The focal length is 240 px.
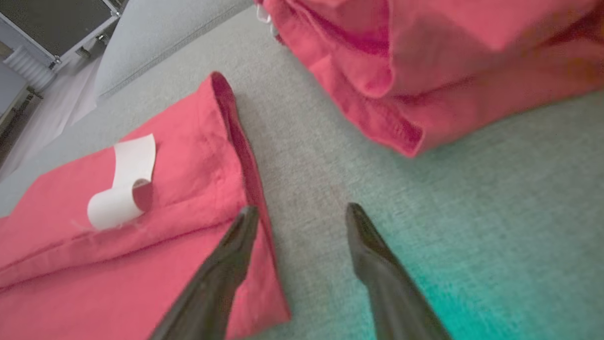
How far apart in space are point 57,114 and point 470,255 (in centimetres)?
249.1

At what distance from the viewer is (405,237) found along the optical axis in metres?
0.092

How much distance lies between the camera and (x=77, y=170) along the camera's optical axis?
15.8cm

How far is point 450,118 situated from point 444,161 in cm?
2.3

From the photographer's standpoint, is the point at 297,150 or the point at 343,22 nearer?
the point at 343,22

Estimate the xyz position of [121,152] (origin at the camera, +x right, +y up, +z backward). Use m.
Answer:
(-0.109, 0.011, -0.146)

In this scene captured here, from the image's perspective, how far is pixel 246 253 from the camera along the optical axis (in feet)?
0.284

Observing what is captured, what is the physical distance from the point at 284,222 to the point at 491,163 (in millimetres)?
88

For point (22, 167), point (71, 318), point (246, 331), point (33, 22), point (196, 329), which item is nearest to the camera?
point (196, 329)

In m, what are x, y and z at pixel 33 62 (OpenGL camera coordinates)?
(-2.621, 1.057, -2.293)

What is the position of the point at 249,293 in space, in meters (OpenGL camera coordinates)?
(-0.021, -0.048, -0.091)

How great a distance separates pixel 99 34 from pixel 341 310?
114.23 inches

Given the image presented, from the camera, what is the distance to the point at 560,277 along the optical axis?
0.236 feet

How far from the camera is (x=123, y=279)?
0.119 m

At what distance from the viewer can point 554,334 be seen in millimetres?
66

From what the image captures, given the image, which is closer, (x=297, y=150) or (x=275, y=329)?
(x=275, y=329)

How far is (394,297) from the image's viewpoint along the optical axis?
0.207 feet

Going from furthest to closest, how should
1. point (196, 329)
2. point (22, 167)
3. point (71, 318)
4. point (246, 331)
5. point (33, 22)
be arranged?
point (33, 22) > point (22, 167) > point (71, 318) > point (246, 331) > point (196, 329)

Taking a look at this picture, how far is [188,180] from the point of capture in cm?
11.7

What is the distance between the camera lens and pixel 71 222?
0.130 meters

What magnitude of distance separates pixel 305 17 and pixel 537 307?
5.46 inches

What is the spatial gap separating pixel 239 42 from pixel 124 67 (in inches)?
14.47

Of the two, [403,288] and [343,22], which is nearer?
[403,288]
